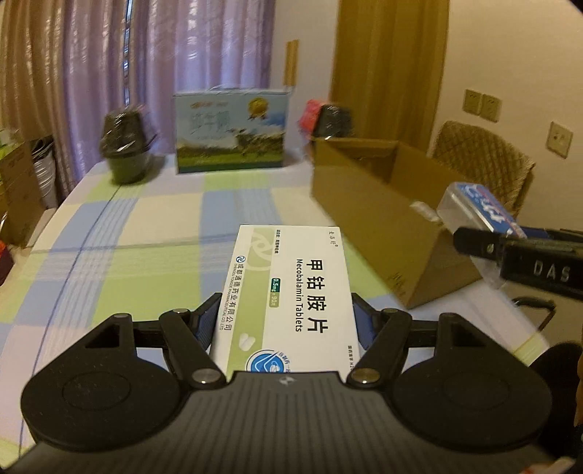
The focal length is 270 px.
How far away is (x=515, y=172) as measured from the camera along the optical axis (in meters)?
0.601

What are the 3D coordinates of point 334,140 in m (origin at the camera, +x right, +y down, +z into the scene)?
(0.094, -0.183, 0.521)

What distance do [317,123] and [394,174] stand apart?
232mm

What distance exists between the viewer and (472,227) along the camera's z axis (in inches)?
6.25

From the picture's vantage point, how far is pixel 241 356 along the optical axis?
11.1cm

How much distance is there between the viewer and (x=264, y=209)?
52.9cm

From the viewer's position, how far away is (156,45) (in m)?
1.105

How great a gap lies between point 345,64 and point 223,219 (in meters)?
0.655

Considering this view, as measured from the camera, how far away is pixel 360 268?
39.9 centimetres

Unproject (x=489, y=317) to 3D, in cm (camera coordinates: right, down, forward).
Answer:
(30.1, 12.8, 30.8)

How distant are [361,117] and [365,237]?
0.644 m

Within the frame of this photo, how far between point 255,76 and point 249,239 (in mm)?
1504

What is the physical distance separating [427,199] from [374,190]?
0.237 metres

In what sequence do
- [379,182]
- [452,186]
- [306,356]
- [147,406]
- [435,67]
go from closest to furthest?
[147,406], [306,356], [452,186], [379,182], [435,67]

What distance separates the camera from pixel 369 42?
0.716 metres

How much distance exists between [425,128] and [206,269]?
103.7cm

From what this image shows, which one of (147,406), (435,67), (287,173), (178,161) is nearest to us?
(147,406)

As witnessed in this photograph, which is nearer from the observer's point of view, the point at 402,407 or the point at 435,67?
the point at 402,407

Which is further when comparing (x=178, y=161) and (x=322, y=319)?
(x=178, y=161)

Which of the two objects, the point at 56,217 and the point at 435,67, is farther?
the point at 435,67

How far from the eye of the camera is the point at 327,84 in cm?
80.5

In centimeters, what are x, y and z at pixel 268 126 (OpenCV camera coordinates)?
(-4.6, -25.8, 63.2)

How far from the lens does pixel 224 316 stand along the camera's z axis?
0.419 ft
